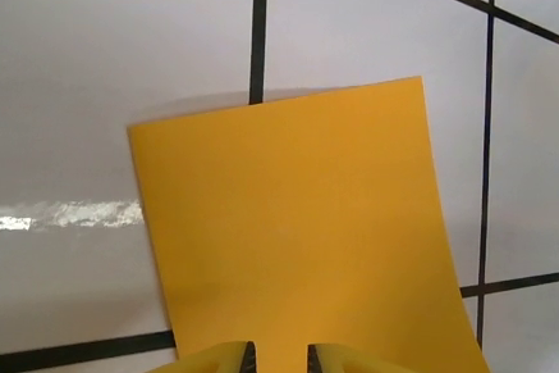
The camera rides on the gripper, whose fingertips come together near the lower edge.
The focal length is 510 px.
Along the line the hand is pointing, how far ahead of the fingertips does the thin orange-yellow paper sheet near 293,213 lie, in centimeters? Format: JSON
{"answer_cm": 4.3}
